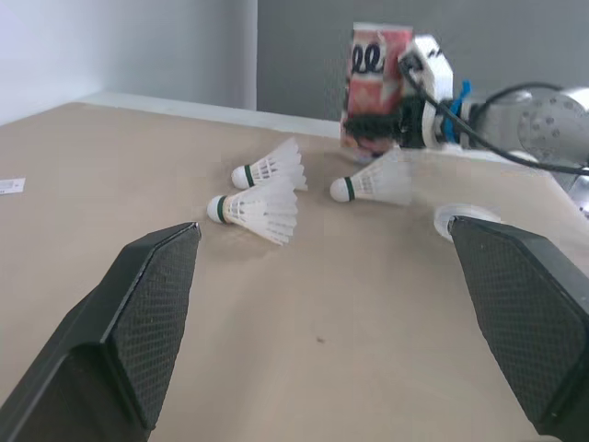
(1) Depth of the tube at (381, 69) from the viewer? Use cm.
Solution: 41.5 centimetres.
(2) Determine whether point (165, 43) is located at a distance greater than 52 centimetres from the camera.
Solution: Yes.
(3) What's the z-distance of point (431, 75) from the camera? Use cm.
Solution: 37.3 centimetres.
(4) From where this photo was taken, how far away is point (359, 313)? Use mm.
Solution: 256 millimetres.
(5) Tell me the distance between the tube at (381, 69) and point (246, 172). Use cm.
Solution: 19.7 centimetres.
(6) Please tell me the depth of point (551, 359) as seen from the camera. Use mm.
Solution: 62 millimetres.
